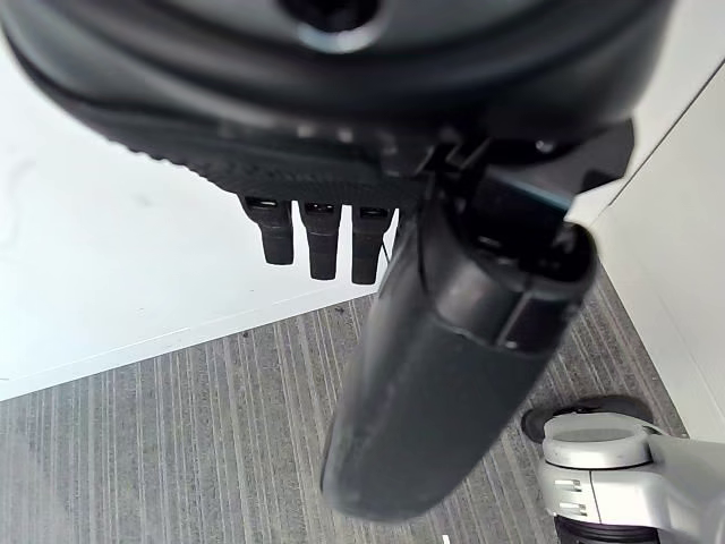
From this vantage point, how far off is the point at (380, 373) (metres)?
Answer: 0.068 metres
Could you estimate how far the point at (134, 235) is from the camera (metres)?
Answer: 0.381 metres
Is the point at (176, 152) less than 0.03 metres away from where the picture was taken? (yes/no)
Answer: no
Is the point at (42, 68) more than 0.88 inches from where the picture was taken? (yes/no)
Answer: yes
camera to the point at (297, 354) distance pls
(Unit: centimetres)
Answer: 72.0 centimetres
